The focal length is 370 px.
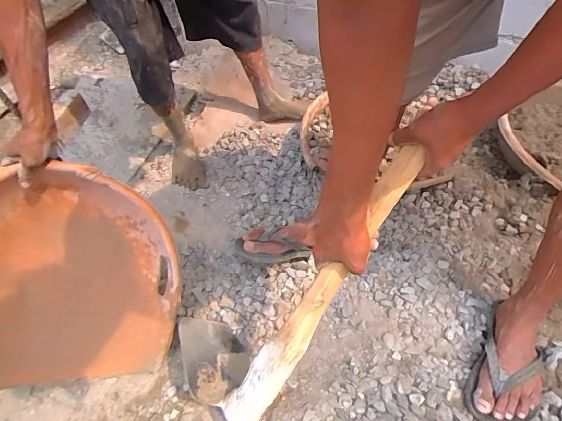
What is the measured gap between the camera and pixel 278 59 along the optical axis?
1391 millimetres

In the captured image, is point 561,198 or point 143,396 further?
point 143,396

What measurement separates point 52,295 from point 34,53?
0.45 metres

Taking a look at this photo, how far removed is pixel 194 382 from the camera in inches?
24.56

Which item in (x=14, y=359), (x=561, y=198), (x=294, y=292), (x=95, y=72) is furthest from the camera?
(x=95, y=72)

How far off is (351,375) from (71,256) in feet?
2.02

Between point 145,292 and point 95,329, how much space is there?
0.12 meters

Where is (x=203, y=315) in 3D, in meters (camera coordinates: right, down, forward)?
(-0.180, 0.242, 0.840)

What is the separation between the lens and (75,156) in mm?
1316

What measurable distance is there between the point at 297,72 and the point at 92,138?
2.615 feet

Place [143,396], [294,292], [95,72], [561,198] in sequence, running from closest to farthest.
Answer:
[561,198], [143,396], [294,292], [95,72]

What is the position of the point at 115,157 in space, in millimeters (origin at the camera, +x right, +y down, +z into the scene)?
(-533, -170, 1160)

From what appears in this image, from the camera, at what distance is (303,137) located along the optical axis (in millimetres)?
1016

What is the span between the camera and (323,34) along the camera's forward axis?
342mm

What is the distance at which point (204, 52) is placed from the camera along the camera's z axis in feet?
4.76

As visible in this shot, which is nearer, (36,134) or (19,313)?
(36,134)

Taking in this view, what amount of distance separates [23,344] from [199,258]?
41.6cm

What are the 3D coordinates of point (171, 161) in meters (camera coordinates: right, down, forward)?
(-0.362, -0.161, 1.198)

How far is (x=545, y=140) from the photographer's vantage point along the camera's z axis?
35.76 inches

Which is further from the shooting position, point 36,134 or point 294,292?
point 294,292

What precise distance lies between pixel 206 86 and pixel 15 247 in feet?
2.85

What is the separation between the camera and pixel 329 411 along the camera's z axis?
0.66 metres

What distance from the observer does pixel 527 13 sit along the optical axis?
1.00 m
